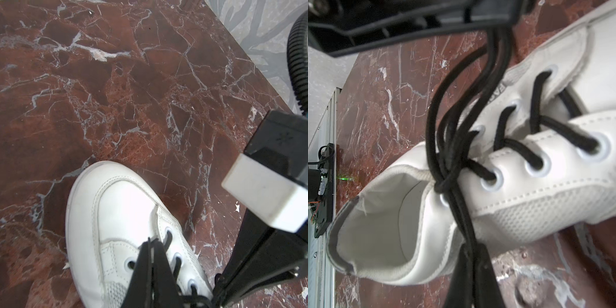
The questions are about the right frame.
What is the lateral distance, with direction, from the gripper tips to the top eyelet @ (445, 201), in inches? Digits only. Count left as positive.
+0.4
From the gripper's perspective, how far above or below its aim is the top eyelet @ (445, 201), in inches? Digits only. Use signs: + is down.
-1.2
